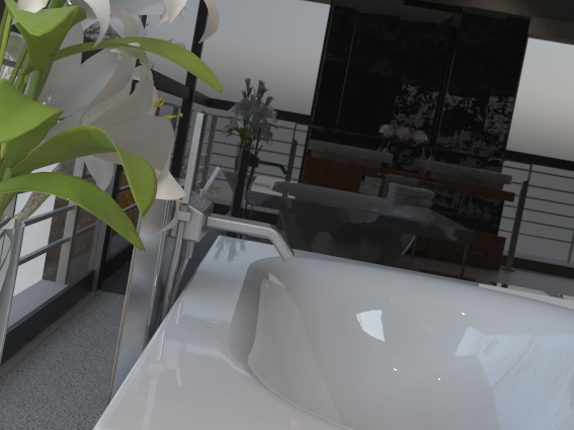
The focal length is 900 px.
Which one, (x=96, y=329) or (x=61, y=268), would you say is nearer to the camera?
(x=96, y=329)

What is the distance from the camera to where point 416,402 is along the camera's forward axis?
269 centimetres

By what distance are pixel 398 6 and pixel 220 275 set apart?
2.25 meters

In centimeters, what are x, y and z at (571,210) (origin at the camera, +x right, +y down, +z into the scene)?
(126, -2, 412)

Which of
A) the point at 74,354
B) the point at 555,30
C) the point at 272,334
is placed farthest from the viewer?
the point at 555,30

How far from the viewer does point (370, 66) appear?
13.3 feet

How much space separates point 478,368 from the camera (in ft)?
8.95

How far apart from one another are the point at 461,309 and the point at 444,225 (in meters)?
1.38

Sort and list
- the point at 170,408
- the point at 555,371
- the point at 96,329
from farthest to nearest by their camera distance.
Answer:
the point at 96,329, the point at 555,371, the point at 170,408

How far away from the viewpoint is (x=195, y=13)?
403cm

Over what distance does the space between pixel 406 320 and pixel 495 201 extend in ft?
4.96

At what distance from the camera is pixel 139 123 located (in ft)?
2.63

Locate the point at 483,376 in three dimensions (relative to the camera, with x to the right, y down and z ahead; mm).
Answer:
(575, 476, 2715)

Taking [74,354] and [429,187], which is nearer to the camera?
[74,354]

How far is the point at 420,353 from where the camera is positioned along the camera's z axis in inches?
108

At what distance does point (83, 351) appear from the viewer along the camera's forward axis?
3.10m

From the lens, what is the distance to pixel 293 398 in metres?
2.36

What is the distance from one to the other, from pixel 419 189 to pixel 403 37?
0.68 meters

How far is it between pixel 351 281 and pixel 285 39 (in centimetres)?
164

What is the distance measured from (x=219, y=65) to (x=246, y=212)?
69cm

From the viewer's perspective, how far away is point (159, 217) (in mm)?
1804

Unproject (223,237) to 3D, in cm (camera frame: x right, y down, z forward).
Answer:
(-21, 7, 291)

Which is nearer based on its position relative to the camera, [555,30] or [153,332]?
[153,332]
